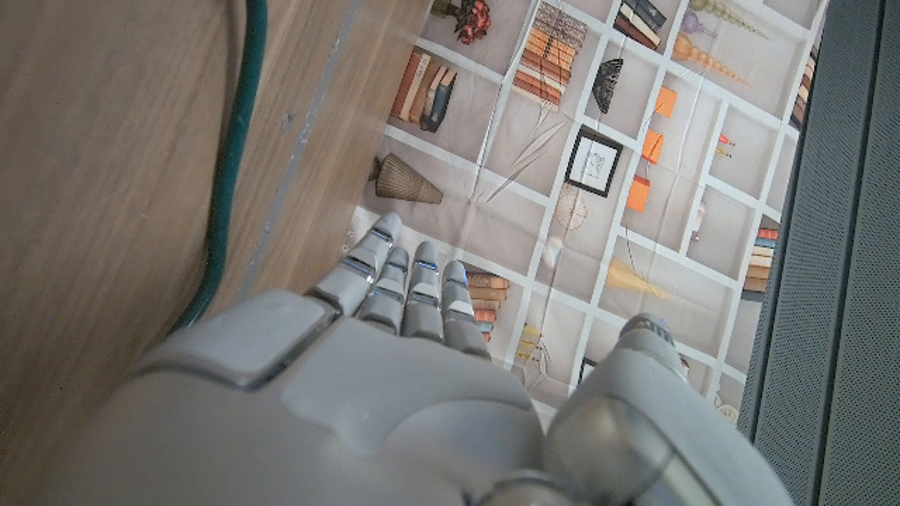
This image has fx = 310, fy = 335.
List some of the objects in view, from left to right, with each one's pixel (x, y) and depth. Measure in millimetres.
green cable: [229, 156], 187 mm
bookshelf print fabric sheet: [596, 173], 622 mm

